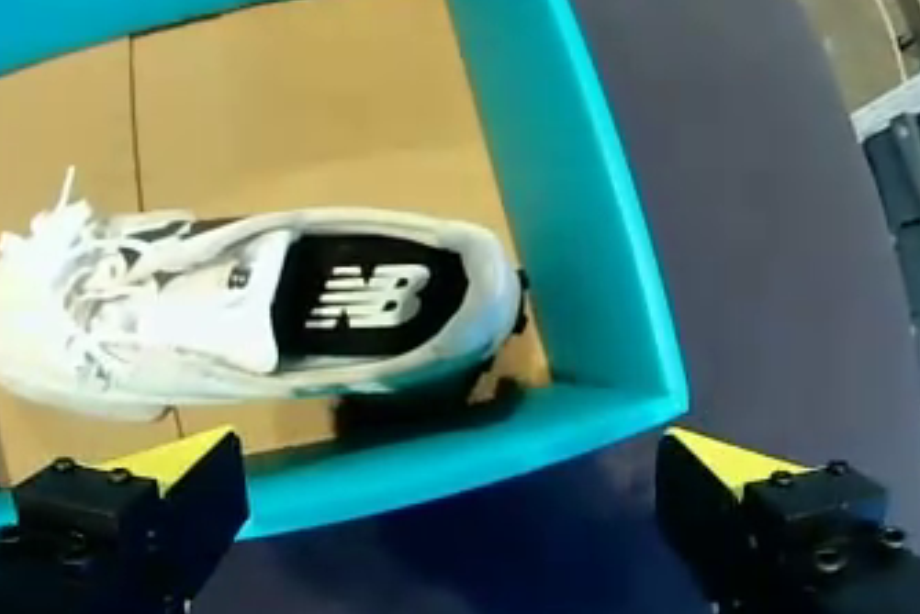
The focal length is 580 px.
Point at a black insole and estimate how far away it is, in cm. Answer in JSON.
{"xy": [356, 295], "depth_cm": 20.5}
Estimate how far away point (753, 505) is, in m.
0.073
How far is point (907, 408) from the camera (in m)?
0.349
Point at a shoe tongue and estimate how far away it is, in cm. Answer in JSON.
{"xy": [210, 309], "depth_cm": 19.7}
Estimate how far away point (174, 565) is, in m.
0.073
